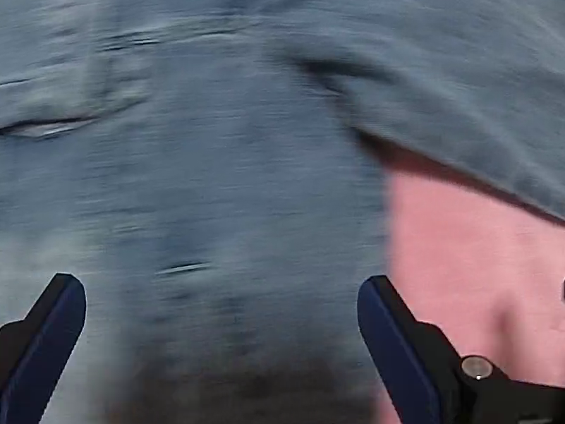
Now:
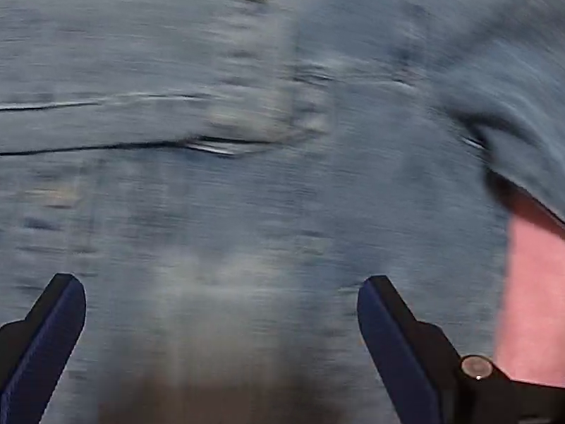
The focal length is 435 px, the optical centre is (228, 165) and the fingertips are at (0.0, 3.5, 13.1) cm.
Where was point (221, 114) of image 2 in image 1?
[39, 96]
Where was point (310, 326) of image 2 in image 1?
[129, 312]
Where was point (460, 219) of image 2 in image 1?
[309, 181]
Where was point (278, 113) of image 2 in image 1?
[90, 86]
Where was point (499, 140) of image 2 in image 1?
[357, 86]
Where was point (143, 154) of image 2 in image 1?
out of view
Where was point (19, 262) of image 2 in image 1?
out of view
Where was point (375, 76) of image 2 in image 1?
[202, 31]
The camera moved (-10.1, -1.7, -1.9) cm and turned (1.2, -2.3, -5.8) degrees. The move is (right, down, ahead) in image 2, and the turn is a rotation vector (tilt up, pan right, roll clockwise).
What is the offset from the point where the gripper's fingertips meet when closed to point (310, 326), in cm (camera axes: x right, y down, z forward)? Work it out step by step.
In image 1: (129, 312)
Lens distortion: small
Corrected for the turn = (129, 312) rotated by (-1.2, 2.3, 5.8) degrees = (132, 311)
Parallax in x = 132 - 310 = -178 px
Pixels from centre = 132 - 228 = -96 px
Depth = (focal length · move right - pixels from centre · move ahead) / parallax = (435 · (-10.1) - (-96) · (-1.9)) / (-178) = (-4393.5 - 182.4) / (-178) = -4575.9 / (-178) = 25.7 cm
Right of the camera ≈ 5.1 cm
Down from the camera ≈ 10.2 cm
Offset = (right, down, depth) - fingertips = (5.1, 10.2, 25.7) - (0.0, 3.5, 13.1) = (5.1, 6.7, 12.6) cm
Would the fingertips close on that exact spot? no
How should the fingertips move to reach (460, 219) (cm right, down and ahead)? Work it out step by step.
In image 1: (309, 181)
Lens distortion: too large to triangulate
Depth by eye ≈ 27.1 cm
Right of the camera ≈ 16.2 cm
Down from the camera ≈ 3.7 cm
Offset = (right, down, depth) - fingertips = (16.2, 3.7, 27.1) - (0.0, 3.5, 13.1) = (16.2, 0.2, 14.0) cm
Would the fingertips close on that exact spot? no
